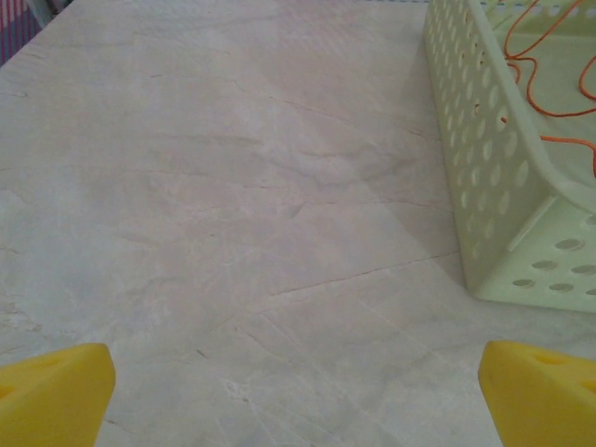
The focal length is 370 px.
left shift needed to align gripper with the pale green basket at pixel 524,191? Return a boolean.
False
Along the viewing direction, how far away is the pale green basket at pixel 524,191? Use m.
0.119m
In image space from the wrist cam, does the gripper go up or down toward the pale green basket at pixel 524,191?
Up
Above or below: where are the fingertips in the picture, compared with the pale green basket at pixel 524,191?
Below
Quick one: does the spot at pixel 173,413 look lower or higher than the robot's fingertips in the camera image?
Lower
